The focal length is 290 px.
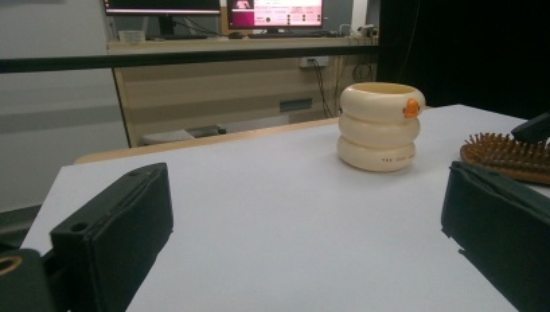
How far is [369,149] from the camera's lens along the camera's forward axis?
363 mm

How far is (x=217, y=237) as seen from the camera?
260 millimetres

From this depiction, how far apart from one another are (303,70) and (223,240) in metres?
1.508

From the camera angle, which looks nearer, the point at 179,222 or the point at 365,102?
the point at 179,222

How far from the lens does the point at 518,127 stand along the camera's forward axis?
355 mm

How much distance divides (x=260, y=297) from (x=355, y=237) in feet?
0.340

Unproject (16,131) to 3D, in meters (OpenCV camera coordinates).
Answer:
(-1.055, -0.102, 1.182)

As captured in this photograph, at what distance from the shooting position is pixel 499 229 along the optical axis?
0.070 metres

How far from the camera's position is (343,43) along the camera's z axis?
165.8 cm

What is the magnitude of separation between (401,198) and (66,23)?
138.6cm

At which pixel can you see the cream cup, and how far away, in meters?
(381,128), 0.347 meters

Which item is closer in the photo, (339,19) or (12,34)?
(12,34)

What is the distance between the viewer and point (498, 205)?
7.0 centimetres

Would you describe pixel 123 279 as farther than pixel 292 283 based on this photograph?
No

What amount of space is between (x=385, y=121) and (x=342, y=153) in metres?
0.074

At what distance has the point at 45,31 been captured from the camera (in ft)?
3.680

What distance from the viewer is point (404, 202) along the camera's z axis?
0.310 meters

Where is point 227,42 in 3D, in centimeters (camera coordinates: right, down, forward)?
(-23.2, -55.9, 143.1)
